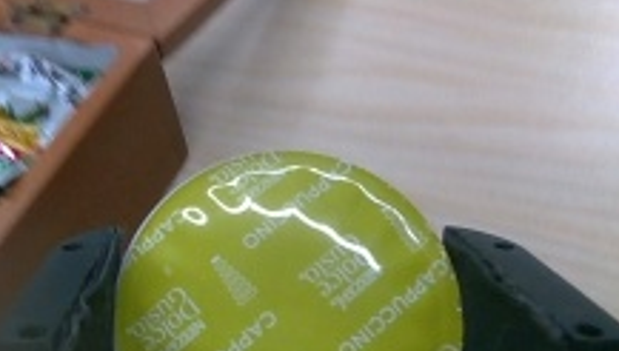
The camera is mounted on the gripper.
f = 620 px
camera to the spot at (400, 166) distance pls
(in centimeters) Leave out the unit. 21
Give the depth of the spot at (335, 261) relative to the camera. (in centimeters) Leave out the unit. 8
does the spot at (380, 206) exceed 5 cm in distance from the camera yes
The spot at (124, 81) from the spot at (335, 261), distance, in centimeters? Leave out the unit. 11
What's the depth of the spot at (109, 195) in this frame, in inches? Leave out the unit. 7
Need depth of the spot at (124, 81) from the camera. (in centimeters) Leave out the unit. 17
